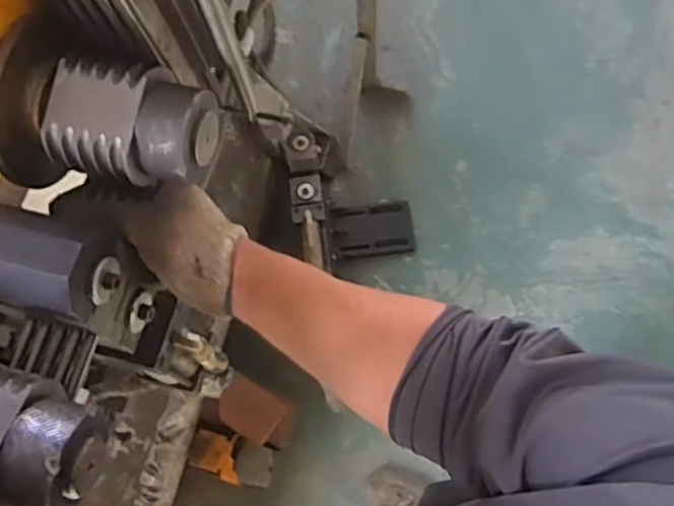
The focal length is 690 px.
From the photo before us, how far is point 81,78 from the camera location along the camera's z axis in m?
0.473

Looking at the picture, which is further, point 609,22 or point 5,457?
point 609,22

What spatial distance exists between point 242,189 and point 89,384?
1.870 feet

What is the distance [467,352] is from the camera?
0.467m

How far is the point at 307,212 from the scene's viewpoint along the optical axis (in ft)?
4.776

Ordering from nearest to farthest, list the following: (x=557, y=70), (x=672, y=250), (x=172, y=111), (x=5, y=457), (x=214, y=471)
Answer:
1. (x=5, y=457)
2. (x=172, y=111)
3. (x=214, y=471)
4. (x=672, y=250)
5. (x=557, y=70)

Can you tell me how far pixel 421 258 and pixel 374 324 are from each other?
47.52 inches

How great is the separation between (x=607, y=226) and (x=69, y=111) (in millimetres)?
1463

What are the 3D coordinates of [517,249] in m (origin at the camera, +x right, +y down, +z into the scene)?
(0.439, -0.009, 1.676)

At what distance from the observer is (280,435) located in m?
1.524

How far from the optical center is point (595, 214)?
66.87 inches

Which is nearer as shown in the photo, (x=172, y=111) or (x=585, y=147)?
(x=172, y=111)

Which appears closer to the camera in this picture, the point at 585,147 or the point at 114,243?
the point at 114,243

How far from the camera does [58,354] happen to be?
0.502 meters

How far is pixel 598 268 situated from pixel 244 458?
921 millimetres

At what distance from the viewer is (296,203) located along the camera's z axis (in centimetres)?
147.3

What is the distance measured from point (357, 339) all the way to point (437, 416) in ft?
0.251

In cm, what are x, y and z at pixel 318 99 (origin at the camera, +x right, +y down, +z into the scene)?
(-5.0, -41.3, 184.4)

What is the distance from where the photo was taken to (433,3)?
1.928m

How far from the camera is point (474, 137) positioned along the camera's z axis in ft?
5.863

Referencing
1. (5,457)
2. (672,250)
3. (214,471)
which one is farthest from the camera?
(672,250)

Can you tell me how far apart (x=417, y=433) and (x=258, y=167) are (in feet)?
3.693

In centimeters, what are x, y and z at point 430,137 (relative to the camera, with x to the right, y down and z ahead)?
(24.6, -30.2, 179.9)
